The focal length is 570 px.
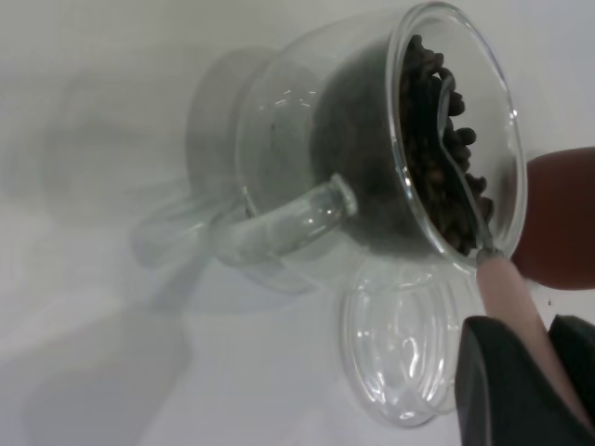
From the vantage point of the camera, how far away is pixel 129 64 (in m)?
0.189

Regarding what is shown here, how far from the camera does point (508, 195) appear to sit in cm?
21.2

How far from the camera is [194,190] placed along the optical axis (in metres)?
0.201

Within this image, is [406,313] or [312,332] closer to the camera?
[312,332]

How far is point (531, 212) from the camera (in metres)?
0.354

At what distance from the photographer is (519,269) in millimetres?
371

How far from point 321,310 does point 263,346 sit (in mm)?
35

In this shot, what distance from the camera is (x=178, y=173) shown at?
0.197 meters

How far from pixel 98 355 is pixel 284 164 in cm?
9.7

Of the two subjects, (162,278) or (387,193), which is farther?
(162,278)

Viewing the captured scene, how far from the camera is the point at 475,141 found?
0.219 metres

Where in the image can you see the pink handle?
(507, 287)

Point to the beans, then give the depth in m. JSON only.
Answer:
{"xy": [437, 177], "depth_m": 0.181}

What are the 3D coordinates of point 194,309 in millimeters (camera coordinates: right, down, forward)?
(-38, 28, 197)

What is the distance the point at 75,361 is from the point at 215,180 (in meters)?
0.077

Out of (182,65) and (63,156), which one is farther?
(182,65)

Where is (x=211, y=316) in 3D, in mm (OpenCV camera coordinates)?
(-33, 31, 201)

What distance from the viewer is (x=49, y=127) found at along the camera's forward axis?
0.551 ft

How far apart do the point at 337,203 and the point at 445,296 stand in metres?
0.167
